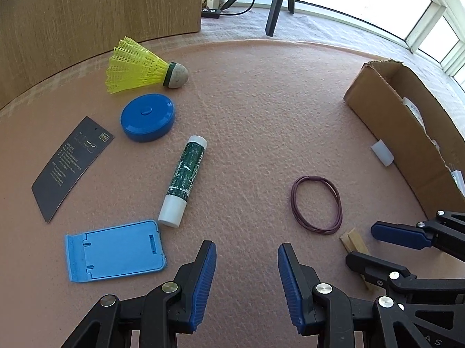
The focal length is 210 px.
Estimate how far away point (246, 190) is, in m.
0.163
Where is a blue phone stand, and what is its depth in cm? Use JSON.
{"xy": [115, 254], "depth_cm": 12.2}
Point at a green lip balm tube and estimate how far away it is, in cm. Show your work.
Pixel: (186, 177)
Edge pixels: (172, 177), (193, 184)
Apparent size = √((193 - 172)² + (184 - 177)²) = 22 px
Physical size ≈ 1.5 cm
Depth = focal length · physical size / apparent size = 210 · 1.5 / 22 = 14.3 cm
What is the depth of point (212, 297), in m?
0.129
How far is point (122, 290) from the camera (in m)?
0.117
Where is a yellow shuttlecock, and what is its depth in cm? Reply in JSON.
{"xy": [143, 70], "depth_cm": 15.6}
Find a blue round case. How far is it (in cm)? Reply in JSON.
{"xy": [147, 117], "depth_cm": 15.7}
